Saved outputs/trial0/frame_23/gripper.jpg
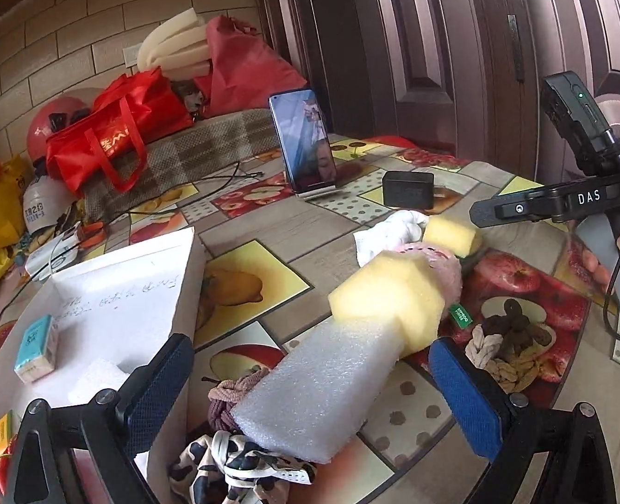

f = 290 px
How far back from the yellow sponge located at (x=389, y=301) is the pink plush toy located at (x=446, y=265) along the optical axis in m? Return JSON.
{"result_m": 0.034}
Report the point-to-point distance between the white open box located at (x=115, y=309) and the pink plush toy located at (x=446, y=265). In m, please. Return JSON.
{"result_m": 0.313}
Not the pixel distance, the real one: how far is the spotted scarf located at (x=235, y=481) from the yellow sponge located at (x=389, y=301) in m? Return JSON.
{"result_m": 0.115}
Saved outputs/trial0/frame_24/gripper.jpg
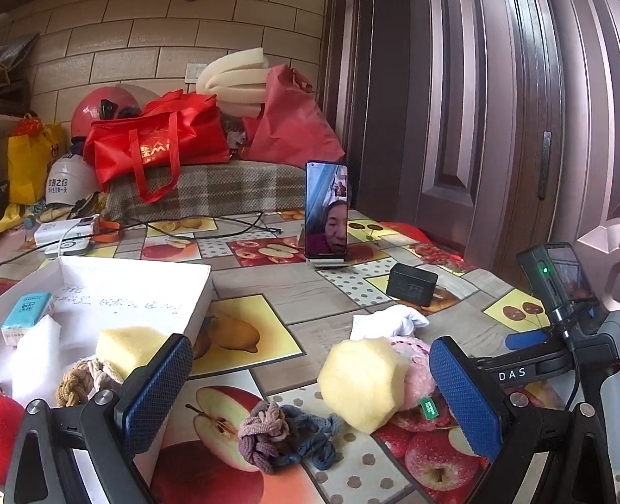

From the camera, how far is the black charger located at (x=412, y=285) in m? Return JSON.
{"result_m": 0.357}
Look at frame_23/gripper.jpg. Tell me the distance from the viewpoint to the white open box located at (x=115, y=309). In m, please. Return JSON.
{"result_m": 0.249}
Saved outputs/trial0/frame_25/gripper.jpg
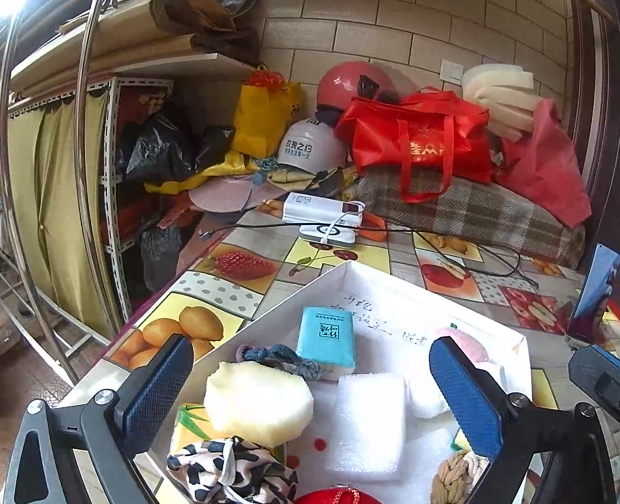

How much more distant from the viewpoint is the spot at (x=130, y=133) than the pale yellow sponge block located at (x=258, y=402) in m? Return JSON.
{"result_m": 0.579}
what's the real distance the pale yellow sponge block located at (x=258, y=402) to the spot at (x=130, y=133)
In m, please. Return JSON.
{"result_m": 0.919}
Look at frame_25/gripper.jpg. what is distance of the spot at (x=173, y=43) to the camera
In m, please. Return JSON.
{"result_m": 0.460}
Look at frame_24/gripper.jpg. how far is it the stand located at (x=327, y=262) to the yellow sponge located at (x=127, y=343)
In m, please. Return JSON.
{"result_m": 0.319}
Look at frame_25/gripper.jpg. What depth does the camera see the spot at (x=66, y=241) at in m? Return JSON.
{"result_m": 0.803}
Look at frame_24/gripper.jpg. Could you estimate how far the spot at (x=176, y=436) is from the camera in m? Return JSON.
{"result_m": 0.147}
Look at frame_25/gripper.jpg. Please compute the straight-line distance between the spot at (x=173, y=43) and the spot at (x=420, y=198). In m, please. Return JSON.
{"result_m": 0.692}
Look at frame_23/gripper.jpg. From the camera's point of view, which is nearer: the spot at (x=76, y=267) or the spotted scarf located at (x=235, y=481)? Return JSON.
{"result": "spotted scarf located at (x=235, y=481)"}
